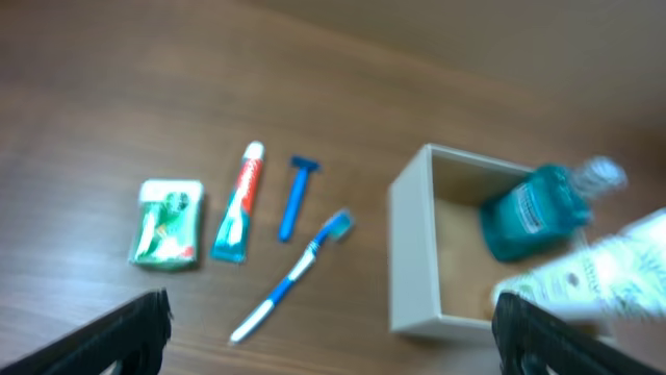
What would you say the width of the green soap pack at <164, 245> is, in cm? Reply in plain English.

The green soap pack at <164, 245> measures 5.5 centimetres across.

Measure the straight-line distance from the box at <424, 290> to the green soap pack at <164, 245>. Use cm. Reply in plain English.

The segment joining the box at <424, 290> and the green soap pack at <164, 245> has a length of 25.2 centimetres.

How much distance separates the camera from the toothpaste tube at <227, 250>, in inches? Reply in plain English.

In this image, the depth of the toothpaste tube at <227, 250> is roughly 14.1 inches.

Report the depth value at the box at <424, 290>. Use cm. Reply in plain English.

The range from the camera to the box at <424, 290> is 31.2 centimetres.

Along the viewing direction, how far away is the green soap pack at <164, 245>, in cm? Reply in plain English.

The depth of the green soap pack at <164, 245> is 32.8 centimetres.

